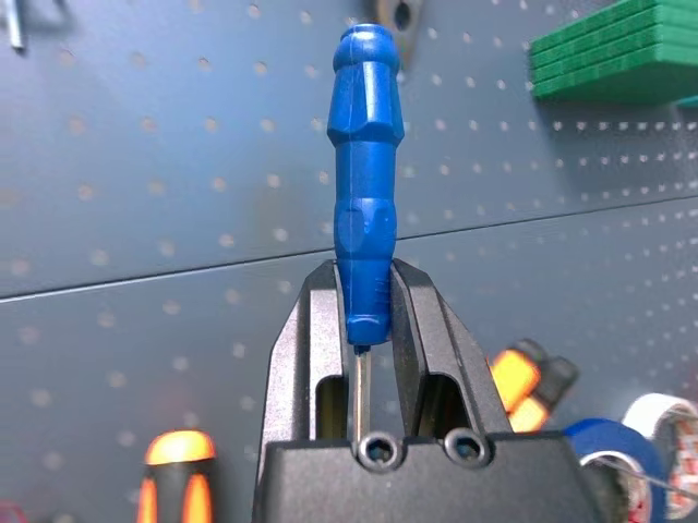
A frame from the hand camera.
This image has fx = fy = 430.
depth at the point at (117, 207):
0.152 m
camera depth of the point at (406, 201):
0.205 m
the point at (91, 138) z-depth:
0.147 m
